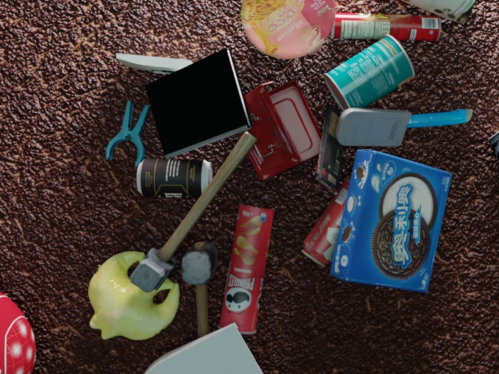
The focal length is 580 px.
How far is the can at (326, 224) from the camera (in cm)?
110.9
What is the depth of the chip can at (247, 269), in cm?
108.8
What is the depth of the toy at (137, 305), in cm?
106.9
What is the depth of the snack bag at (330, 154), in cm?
109.7
